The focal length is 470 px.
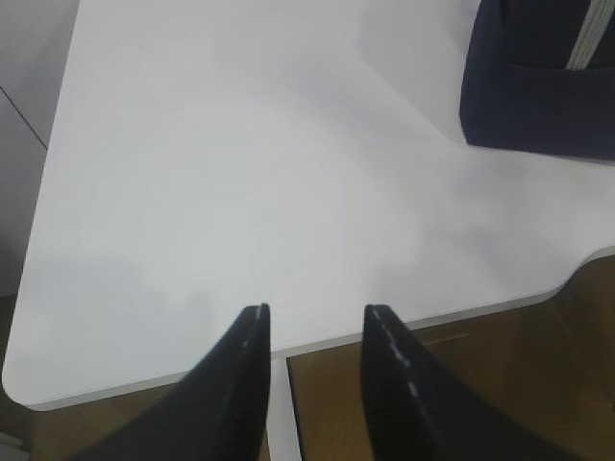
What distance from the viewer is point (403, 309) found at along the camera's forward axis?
343 mm

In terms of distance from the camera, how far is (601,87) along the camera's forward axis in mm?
346

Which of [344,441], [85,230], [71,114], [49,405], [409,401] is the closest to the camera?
[409,401]

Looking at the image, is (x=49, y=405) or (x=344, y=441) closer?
(x=49, y=405)

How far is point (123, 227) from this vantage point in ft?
1.35

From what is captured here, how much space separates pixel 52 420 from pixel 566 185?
47.02 inches

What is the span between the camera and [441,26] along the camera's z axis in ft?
1.79

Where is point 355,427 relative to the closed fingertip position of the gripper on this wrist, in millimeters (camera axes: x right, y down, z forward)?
(95, 406, 864)

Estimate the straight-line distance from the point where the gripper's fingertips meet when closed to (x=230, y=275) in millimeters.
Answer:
261

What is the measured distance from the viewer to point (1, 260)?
45.73 inches

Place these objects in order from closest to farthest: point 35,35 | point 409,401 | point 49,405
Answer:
1. point 409,401
2. point 49,405
3. point 35,35

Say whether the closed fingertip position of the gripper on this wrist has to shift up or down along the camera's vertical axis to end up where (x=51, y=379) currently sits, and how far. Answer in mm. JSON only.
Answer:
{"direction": "down", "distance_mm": 80}

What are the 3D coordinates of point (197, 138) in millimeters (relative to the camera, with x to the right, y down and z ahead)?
(-109, -75, 470)

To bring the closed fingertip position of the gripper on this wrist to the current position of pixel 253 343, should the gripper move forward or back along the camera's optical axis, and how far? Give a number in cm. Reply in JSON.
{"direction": "back", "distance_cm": 2.5}

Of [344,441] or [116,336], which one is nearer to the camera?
[116,336]

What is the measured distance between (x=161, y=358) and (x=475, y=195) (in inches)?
10.93

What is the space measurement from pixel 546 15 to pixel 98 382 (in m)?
0.40

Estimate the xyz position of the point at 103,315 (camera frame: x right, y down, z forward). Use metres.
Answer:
(-0.155, 0.076, 0.360)

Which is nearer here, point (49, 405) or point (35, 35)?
point (49, 405)

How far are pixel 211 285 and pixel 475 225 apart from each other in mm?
214

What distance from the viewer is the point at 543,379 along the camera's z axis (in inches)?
40.50

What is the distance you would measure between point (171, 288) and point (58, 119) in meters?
0.26

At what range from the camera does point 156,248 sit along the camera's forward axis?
0.39 m

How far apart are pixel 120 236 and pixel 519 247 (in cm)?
32.4

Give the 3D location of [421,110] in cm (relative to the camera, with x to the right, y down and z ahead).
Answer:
(11.2, -10.2, 46.5)

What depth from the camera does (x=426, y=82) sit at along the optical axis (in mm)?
489

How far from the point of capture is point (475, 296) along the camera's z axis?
1.131 ft
